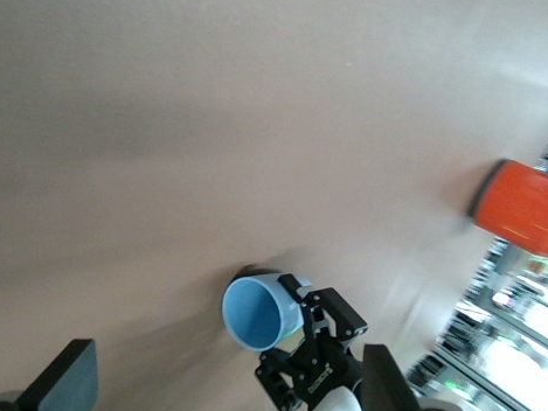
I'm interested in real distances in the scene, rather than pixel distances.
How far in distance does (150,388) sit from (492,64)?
717 millimetres

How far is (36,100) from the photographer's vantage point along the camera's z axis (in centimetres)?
26.2

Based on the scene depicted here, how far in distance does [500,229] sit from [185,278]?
89.5 centimetres

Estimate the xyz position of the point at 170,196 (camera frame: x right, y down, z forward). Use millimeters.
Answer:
(-87, -7, 378)

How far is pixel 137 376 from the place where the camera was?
464 mm

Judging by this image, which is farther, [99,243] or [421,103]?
[421,103]

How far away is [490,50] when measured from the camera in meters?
0.724

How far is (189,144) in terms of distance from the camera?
365mm

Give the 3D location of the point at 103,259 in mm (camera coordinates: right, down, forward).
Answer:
(-136, 43, 357)

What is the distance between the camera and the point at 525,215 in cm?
102.7

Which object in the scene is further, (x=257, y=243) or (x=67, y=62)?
(x=257, y=243)

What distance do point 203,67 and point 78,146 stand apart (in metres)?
0.110

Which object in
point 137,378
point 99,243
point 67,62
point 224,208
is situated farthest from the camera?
point 137,378

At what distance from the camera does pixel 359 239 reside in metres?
0.709

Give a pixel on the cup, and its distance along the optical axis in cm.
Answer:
[261, 312], 51.9 cm

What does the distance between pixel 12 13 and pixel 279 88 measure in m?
0.230

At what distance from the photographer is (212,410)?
62.3cm

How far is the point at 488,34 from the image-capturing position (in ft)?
2.275
